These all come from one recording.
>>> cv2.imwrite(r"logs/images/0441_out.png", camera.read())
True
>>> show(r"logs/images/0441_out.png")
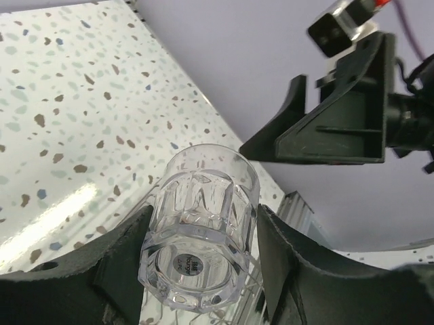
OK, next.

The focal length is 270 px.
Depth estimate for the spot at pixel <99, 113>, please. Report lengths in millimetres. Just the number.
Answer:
511
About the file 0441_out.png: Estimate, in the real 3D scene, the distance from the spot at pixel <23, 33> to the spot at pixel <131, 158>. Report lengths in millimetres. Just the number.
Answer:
294
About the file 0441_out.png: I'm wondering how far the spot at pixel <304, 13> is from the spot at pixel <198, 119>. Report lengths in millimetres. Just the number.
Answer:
344
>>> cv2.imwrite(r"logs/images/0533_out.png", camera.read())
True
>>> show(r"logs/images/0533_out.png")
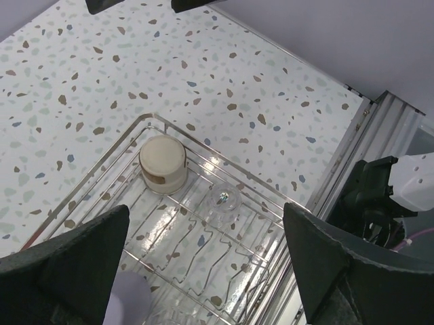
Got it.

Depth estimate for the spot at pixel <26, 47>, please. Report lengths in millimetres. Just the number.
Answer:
550
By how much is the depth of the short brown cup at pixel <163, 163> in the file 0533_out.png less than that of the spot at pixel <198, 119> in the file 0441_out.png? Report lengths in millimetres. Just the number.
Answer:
315
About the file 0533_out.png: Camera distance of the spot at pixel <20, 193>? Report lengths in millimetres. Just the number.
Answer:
449
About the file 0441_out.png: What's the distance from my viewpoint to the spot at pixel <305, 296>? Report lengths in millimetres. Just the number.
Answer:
63
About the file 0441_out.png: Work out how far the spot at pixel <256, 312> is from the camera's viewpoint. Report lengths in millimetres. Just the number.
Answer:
560
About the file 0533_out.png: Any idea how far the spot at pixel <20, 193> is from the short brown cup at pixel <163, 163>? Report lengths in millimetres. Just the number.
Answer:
277
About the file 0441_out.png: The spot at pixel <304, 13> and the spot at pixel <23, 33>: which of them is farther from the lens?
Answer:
spot at pixel <304, 13>
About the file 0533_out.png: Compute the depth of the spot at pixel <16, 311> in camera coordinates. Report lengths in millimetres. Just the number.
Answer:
65
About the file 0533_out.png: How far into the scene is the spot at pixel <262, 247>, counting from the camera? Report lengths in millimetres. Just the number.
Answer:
460
